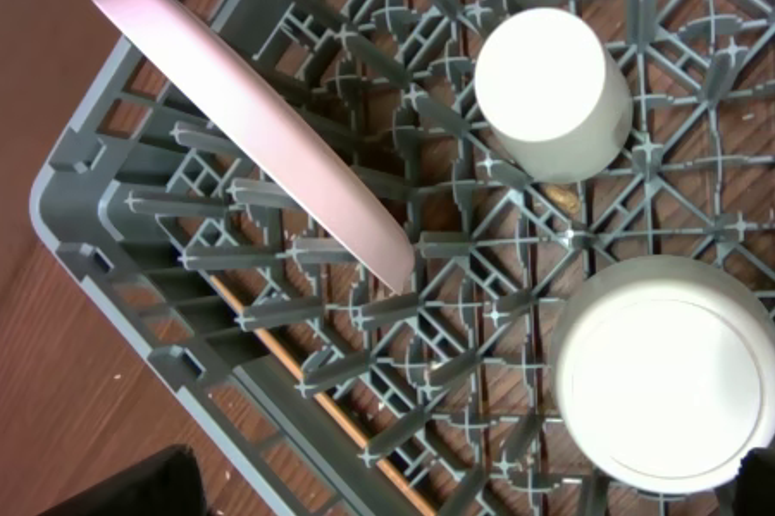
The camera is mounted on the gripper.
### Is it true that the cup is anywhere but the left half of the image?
Yes.

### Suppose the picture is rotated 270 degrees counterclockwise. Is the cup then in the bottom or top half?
Bottom.

